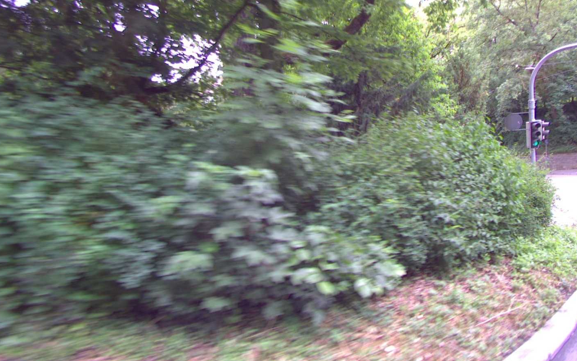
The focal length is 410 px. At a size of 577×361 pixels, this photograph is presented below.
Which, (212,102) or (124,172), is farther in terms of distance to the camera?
(212,102)

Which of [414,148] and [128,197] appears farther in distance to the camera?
[414,148]

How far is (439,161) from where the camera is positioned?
5236 millimetres

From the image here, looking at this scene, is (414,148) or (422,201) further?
(414,148)

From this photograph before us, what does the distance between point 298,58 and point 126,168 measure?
1.71 meters

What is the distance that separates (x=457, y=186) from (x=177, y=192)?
426 centimetres

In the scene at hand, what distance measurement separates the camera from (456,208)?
507 cm

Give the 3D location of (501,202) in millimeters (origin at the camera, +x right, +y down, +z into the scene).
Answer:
(3091, 309, 5738)

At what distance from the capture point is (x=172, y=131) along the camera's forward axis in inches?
161

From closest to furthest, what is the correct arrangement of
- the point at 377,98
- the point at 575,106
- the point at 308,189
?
the point at 308,189 < the point at 377,98 < the point at 575,106

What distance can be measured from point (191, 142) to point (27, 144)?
3.62 ft

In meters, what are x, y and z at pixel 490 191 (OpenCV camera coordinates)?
(3.01, 0.16, 5.89)

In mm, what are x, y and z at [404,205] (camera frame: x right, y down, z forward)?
(1272, 266, 4407)

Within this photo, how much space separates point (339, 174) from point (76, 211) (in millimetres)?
2779

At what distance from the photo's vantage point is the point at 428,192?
15.9 ft

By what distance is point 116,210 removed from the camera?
273cm

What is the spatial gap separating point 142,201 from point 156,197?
0.13 meters

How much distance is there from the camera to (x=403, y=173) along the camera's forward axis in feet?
14.6

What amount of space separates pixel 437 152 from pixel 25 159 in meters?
4.44

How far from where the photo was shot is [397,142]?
4.99 metres

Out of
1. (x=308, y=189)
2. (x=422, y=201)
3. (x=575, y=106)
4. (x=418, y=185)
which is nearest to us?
(x=308, y=189)

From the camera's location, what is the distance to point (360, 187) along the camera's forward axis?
13.0ft

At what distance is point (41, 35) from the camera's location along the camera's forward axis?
476 cm
